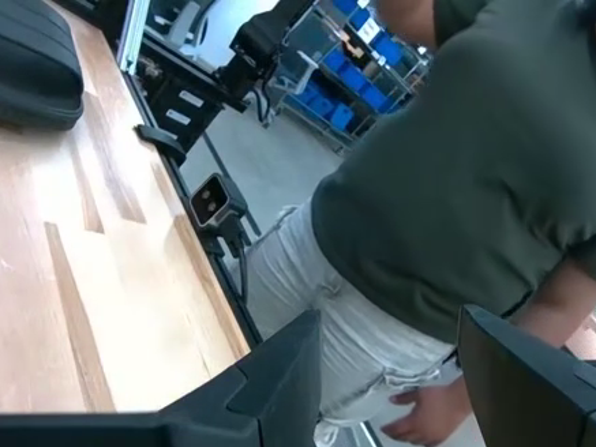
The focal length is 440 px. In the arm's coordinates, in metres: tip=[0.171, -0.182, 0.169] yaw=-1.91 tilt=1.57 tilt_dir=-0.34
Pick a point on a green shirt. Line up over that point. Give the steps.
Green shirt: pixel (521, 175)
Spot straight below the gripper: below the image
Error right in the image ≈ 0.153 m
Error up in the image ≈ 0.385 m
Image right, in the arm's axes = (cos(yaw), sin(yaw)) = (cos(-1.91), sin(-1.91)) = (-0.333, -0.943)
Image up, in the arm's axes = (-sin(yaw), cos(yaw)) = (0.943, -0.333)
Move = error right × image right + error up × image up = 0.153 × (-0.333, -0.943) + 0.385 × (0.943, -0.333) = (0.312, -0.272) m
New position = tip + move = (0.171, -0.182) + (0.312, -0.272) = (0.483, -0.454) m
Distance to move = √(0.312² + (-0.272)²) = 0.414 m
Lined up already (within 0.02 m)? 0.414 ≥ 0.02, so no
